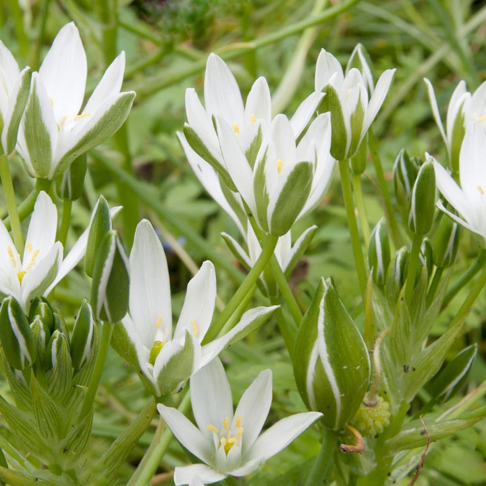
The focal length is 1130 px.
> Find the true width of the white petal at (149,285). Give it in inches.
0.3 in
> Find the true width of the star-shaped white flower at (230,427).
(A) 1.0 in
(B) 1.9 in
A
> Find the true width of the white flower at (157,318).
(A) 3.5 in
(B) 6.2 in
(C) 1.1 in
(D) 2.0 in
C
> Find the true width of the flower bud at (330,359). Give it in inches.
0.5 in
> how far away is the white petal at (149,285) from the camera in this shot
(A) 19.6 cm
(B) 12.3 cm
A
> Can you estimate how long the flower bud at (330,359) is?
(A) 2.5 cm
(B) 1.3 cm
A
